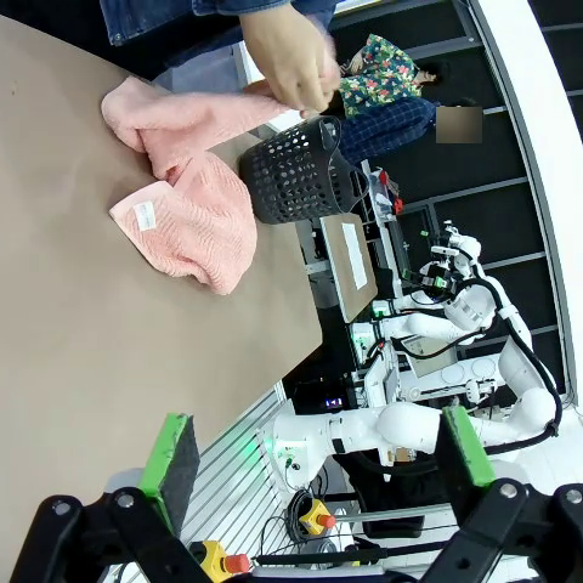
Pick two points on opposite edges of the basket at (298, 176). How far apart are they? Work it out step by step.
True size ≈ 20.8 cm
Edges: (286, 130), (318, 217)
Size in the image = √((318 − 286)² + (217 − 130)²) = 93 px
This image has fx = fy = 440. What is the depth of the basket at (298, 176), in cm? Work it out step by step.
Depth = focal length × true size ÷ size in the image = 440 × 20.8 ÷ 93 = 98.4 cm
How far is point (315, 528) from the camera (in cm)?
109.5
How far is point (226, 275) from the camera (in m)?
0.678
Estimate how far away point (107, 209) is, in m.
0.513
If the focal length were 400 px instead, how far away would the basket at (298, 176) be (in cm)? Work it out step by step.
Depth = focal length × true size ÷ size in the image = 400 × 20.8 ÷ 93 = 89.5 cm
